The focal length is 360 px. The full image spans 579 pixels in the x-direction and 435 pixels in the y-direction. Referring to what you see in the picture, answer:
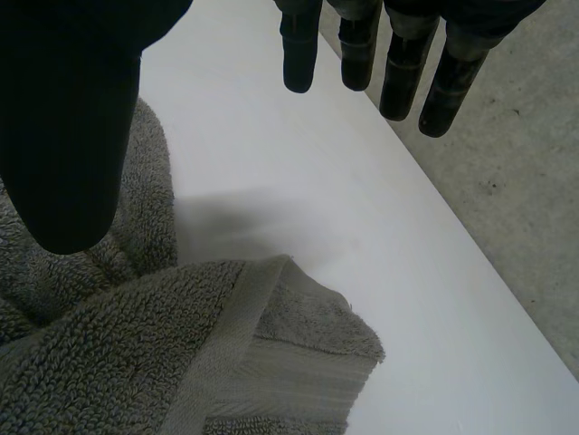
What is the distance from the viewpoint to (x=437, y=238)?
1.716 ft

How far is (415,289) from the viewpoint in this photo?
16.75 inches

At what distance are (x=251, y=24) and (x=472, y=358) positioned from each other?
0.545 meters

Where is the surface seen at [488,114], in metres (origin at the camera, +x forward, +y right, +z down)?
(0.569, 0.324, -0.160)

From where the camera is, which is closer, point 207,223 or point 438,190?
point 207,223

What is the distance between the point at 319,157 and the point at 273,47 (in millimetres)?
211

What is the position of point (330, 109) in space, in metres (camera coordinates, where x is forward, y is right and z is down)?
(0.541, 0.067, -0.160)

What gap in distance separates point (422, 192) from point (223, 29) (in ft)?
1.274

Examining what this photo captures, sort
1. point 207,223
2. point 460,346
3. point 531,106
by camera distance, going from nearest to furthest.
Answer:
1. point 207,223
2. point 460,346
3. point 531,106

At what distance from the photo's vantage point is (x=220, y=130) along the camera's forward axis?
1.213 ft

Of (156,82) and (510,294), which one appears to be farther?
(510,294)

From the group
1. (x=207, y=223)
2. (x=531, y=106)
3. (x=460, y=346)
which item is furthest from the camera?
(x=531, y=106)

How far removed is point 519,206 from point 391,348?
362 millimetres

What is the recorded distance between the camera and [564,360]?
552 mm

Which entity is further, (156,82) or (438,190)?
(438,190)

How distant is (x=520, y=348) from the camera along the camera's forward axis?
495 millimetres

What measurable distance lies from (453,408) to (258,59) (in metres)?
0.478

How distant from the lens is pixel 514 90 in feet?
1.776

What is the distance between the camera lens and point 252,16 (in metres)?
0.555

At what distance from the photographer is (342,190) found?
440 millimetres

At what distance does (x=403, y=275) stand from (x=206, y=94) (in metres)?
0.306

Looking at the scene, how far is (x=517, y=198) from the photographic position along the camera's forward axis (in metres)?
0.560

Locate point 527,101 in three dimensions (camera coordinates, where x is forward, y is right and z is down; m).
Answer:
(0.533, 0.364, -0.171)
